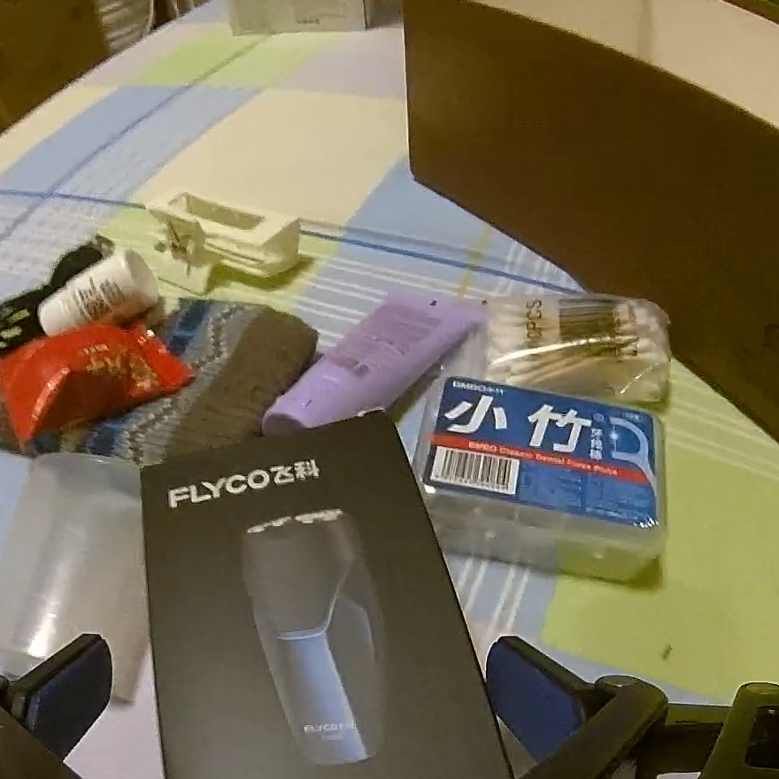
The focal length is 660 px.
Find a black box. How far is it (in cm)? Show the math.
Location: (318, 678)
Opposite edges: (157, 682), (461, 614)
Span in the image = √((461 − 157)² + (682 − 614)²) = 312 px
True span ≈ 6.8 cm
Depth = focal length × true span ÷ span in the image = 660 × 6.8 ÷ 312 = 14.4 cm
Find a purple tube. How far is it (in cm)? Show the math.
Location: (412, 330)
Opposite edges: (343, 337), (398, 397)
Span in the image = √((398 − 343)² + (397 − 337)²) = 81 px
True span ≈ 3.2 cm
Depth = focal length × true span ÷ span in the image = 660 × 3.2 ÷ 81 = 26.1 cm
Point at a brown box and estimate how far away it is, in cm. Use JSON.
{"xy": [677, 139], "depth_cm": 18.9}
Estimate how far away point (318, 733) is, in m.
0.127
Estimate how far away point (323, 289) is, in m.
0.305
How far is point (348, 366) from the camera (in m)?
0.237
